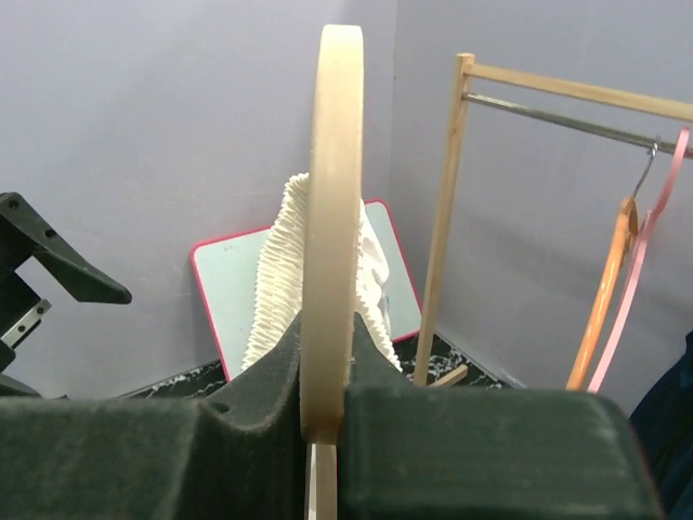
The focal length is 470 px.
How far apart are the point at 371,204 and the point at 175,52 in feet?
1.530

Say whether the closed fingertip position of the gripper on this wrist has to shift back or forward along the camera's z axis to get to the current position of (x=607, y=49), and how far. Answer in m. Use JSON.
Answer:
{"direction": "forward", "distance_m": 0.468}

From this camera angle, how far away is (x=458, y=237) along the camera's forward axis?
95.4cm

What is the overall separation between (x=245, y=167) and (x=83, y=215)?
11.13 inches

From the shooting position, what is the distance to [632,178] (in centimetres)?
64.5

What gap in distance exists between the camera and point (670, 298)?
2.117ft

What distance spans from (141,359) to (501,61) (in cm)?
85.9

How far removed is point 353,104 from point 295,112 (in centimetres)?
85.8

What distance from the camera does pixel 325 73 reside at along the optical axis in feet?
0.242

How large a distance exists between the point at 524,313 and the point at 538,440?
897 mm

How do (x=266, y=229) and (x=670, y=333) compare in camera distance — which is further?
(x=266, y=229)

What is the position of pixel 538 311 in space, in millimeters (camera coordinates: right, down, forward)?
(348, 93, 840)

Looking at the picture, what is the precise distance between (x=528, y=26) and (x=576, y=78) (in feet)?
0.364

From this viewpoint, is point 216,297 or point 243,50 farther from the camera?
point 216,297

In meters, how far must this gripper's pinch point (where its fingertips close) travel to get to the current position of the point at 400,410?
0.117

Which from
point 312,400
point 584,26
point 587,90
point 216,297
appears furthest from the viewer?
point 216,297

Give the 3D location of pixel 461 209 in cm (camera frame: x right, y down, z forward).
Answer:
(22.9, -9.9, 92.6)

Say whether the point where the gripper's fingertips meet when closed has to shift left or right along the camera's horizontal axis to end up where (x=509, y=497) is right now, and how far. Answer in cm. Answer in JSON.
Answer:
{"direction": "right", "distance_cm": 1.6}

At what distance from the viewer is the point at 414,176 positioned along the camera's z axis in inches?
39.36

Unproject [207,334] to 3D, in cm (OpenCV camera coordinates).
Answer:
(-29.3, 15.7, 99.2)

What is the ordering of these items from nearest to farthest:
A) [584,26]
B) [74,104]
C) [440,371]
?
1. [584,26]
2. [74,104]
3. [440,371]

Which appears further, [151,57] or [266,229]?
[266,229]

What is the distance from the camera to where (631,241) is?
18.12 inches

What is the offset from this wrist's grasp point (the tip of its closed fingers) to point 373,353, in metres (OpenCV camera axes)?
(0.011, 0.001, -0.047)

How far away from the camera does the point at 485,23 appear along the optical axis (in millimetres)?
752

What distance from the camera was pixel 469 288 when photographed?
3.181 feet

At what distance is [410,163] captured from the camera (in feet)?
3.266
